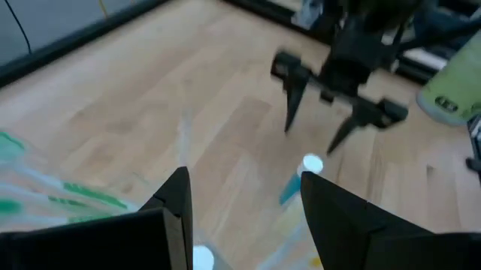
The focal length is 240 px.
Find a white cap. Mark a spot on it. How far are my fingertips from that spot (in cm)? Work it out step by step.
Where the fingertips would meet: pixel (265, 179), depth ≈ 11.0 cm
White cap: pixel (313, 164), depth ≈ 26.2 cm
Ahead = object depth − fingertip depth = 26.2 − 11.0 = 15.2 cm
Right of the fingertips ≈ 6.6 cm
Down from the fingertips ≈ 1.0 cm
Total distance = √(ahead² + right² + down²) = √(15.2² + 6.6² + 1.0²) = 16.6 cm
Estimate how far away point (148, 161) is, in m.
0.328
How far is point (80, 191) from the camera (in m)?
0.289
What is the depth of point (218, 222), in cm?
7.9
